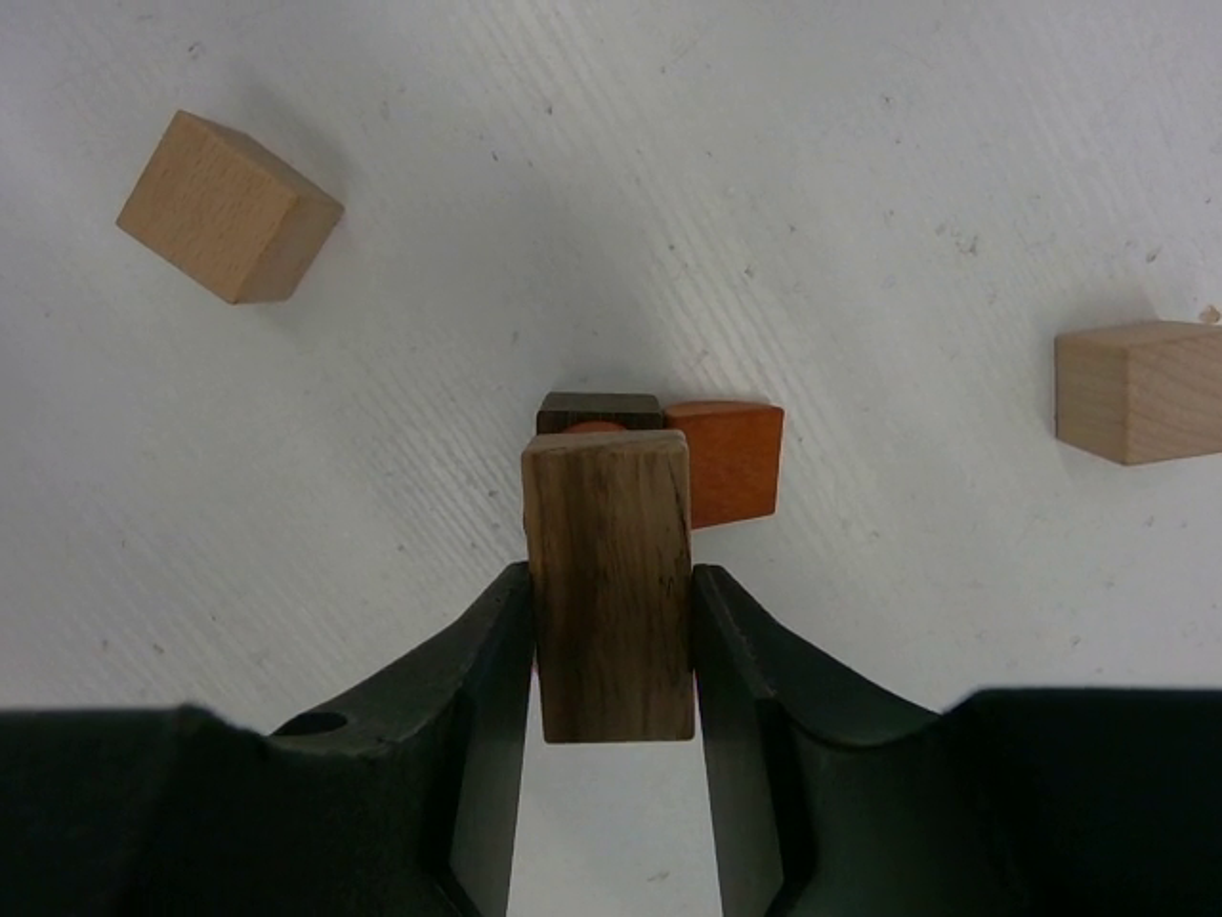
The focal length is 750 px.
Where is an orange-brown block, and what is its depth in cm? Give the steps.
Pixel: (732, 434)
Endpoints: (722, 401), (742, 520)
Span in the image = √((742 − 722)² + (520 − 401)²) = 121 px
Real span ≈ 3.2 cm
Depth = focal length × real span ÷ span in the image = 750 × 3.2 ÷ 121 = 19.8 cm
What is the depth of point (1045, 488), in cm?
20.8
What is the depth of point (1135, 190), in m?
0.189
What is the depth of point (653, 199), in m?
0.188
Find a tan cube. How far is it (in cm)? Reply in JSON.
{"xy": [218, 205], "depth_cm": 16.2}
